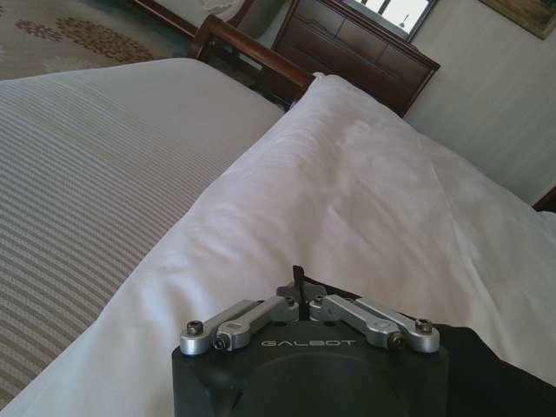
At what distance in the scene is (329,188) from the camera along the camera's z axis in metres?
0.449

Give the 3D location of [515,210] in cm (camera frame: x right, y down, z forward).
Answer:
(64.2, -0.7, 93.0)

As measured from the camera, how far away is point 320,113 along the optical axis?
77.9cm

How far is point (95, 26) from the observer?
2232 millimetres

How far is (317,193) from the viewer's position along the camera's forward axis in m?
0.414

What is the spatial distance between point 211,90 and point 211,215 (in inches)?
32.07

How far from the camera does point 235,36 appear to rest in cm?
126.1

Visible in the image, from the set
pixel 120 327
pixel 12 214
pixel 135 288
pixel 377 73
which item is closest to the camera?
pixel 120 327

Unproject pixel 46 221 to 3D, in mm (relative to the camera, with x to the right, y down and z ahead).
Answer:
(-280, 10, 408)

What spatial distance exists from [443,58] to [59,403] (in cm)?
330.9

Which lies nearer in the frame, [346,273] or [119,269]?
[346,273]

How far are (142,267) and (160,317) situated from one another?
87mm

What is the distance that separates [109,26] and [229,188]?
2573 millimetres

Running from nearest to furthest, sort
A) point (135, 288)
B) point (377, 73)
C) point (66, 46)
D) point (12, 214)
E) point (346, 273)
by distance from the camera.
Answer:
point (135, 288), point (346, 273), point (12, 214), point (66, 46), point (377, 73)

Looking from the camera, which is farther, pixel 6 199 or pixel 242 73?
pixel 242 73

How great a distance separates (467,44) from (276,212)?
3.128m

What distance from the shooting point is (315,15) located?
2451 millimetres

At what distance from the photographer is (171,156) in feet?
2.137

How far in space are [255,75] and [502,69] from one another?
6.612ft

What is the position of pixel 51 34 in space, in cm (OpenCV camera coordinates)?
(-123.7, -96.9, 183.8)

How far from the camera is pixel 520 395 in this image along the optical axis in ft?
0.874

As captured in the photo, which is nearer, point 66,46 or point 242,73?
point 66,46

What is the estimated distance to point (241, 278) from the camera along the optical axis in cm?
25.0
